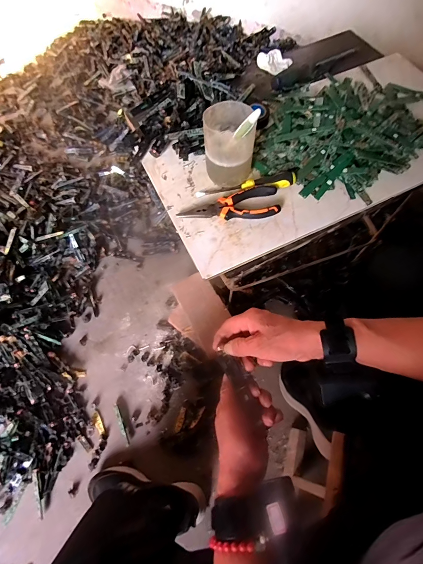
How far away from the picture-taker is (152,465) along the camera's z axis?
0.72 meters

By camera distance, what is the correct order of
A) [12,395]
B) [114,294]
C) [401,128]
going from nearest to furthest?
[401,128], [12,395], [114,294]

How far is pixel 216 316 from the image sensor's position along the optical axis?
2.507ft

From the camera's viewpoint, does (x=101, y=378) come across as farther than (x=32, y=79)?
No

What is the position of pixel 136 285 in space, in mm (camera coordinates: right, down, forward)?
(-228, 11, 920)

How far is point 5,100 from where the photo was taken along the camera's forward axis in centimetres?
117.0

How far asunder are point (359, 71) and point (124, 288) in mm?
771

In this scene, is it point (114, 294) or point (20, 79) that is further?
point (20, 79)

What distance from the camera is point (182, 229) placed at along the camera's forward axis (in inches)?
18.44

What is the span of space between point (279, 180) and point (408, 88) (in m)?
0.35

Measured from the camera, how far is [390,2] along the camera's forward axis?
982 millimetres

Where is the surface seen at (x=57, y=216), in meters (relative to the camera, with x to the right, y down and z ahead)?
(-0.476, -0.203, 0.940)

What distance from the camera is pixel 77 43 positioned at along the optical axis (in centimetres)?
125.0

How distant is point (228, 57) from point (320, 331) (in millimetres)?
1241

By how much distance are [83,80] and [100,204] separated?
0.60m

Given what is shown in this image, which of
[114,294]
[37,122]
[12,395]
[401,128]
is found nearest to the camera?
[401,128]

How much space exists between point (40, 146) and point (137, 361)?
870mm

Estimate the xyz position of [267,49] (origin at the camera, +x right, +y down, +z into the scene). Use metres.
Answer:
(0.215, -0.896, 1.168)

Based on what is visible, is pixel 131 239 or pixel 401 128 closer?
pixel 401 128

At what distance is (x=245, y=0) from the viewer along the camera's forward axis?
3.690 ft

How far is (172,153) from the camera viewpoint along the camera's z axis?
0.53 m

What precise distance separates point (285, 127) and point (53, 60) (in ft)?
3.96

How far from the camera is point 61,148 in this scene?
43.23 inches
